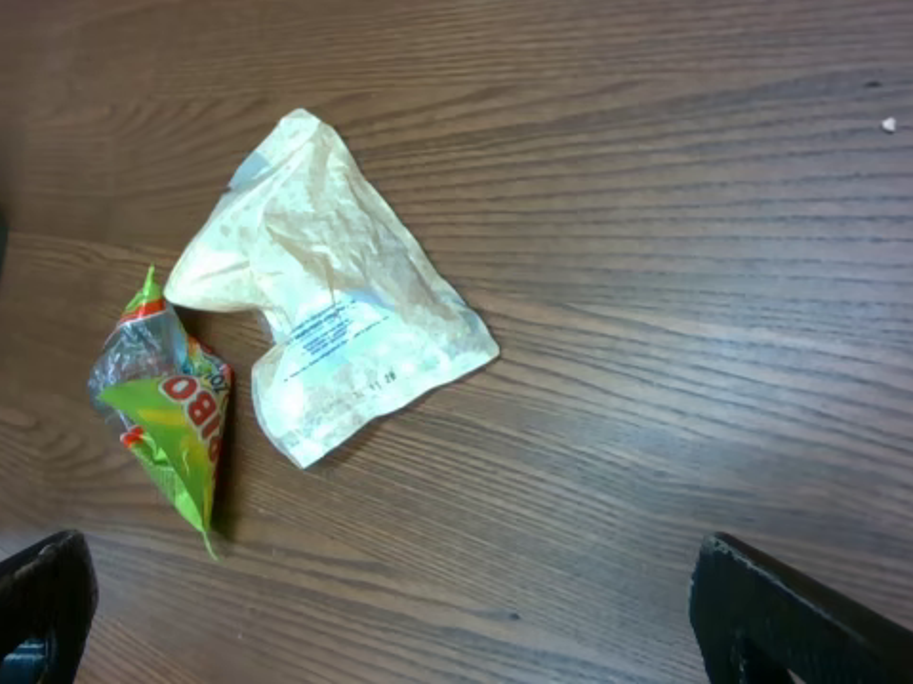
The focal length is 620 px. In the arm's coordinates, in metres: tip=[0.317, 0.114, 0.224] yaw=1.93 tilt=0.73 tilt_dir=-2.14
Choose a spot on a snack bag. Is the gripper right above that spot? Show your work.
Snack bag: pixel (159, 380)
Where the gripper would land: (619, 468)
Error right in the picture ≈ -0.268 m
Error up in the picture ≈ 0.047 m
Picture right, in the arm's axes = (cos(yaw), sin(yaw)) = (cos(1.93), sin(1.93)) = (-0.352, 0.936)
Picture up, in the arm's axes = (-sin(yaw), cos(yaw)) = (-0.936, -0.352)
Move = error right × picture right + error up × picture up = -0.268 × (-0.352, 0.936) + 0.047 × (-0.936, -0.352) = (0.050, -0.267) m
Target = tip + move = (0.317, 0.114) + (0.050, -0.267) = (0.367, -0.153) m
Distance to move = √(0.050² + (-0.267)²) = 0.272 m
Lined up (within 0.02 m)? 0.272 ≥ 0.02, so no
